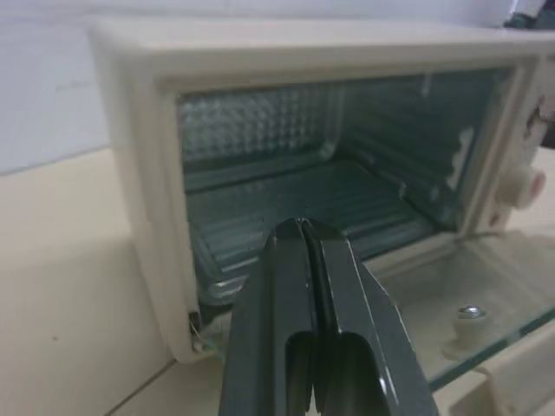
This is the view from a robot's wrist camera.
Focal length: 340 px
**Question:** Tell me which of the spot at (x=161, y=260) and the spot at (x=269, y=68) is more distant from the lens.
A. the spot at (x=269, y=68) B. the spot at (x=161, y=260)
**Answer:** B

**Question:** Depth reading at the spot at (x=282, y=231)?
A. 12.5 cm B. 8.1 cm
**Answer:** B

**Question:** Give an estimate of the distance between the spot at (x=312, y=304) and the spot at (x=161, y=260).
A. 5.9 cm B. 12.1 cm C. 24.9 cm
**Answer:** B

**Question:** Please report the distance between the lens and the spot at (x=198, y=303).
A. 112.3 cm B. 62.9 cm C. 19.7 cm D. 35.2 cm
**Answer:** C

**Question:** Please determine whether the spot at (x=251, y=115) is closer to the camera than the spot at (x=198, y=55).
A. Yes B. No
**Answer:** B

**Question:** From this vantage point, how far off is the spot at (x=312, y=304)?
A. 3.8 cm B. 10.5 cm C. 6.3 cm
**Answer:** C

**Question:** What distance separates the spot at (x=198, y=303) from the spot at (x=251, y=115)?
A. 11.7 cm B. 116.5 cm C. 54.1 cm D. 25.1 cm
**Answer:** D

